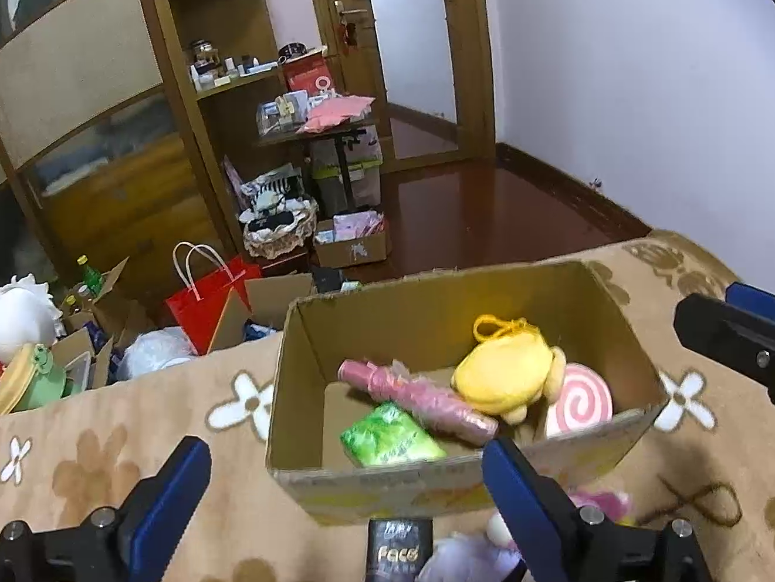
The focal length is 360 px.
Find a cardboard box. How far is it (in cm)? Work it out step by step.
Location: (366, 249)
Opposite edges: (317, 253), (390, 244)
Size in the image = √((390 - 317)² + (253 - 244)²) = 74 px
True size ≈ 24.7 cm
Depth = focal length · true size / size in the image = 360 · 24.7 / 74 = 120.2 cm
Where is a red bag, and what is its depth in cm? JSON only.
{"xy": [197, 308], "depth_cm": 76.9}
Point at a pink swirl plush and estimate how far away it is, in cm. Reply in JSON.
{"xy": [585, 403], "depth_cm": 21.6}
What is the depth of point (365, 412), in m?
0.32
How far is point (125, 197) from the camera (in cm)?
106.4
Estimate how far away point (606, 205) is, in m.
1.23
